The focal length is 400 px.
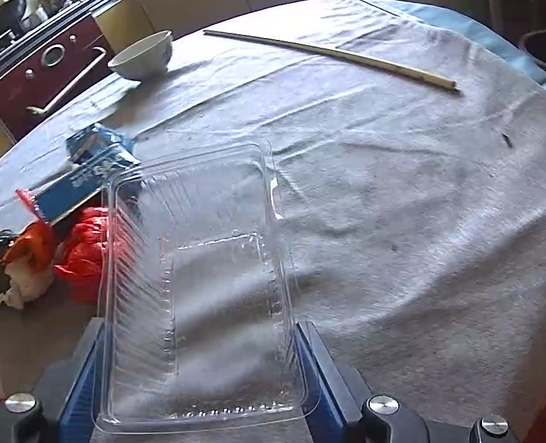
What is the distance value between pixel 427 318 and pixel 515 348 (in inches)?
1.88

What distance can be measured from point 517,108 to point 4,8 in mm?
1437

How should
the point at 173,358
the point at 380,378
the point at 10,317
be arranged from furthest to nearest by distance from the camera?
the point at 10,317, the point at 173,358, the point at 380,378

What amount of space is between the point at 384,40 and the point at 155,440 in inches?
17.26

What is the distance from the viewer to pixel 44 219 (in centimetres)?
27.0

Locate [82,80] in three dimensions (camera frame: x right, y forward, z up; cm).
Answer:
(-55.0, 102.9, 42.8)

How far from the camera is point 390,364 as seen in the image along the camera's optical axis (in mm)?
170

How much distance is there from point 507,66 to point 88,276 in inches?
14.21

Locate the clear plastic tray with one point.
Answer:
(203, 283)

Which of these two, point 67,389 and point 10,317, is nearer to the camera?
point 67,389

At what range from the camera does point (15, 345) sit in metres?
0.256

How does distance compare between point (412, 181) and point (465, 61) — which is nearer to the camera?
point (412, 181)

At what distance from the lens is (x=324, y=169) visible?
28.7cm

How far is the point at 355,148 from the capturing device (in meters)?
0.292

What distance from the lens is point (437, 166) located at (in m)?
0.251

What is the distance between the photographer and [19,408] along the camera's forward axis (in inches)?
2.56

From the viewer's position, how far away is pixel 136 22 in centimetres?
138.8

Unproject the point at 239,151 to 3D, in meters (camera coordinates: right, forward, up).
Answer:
(-0.029, 0.343, 0.061)
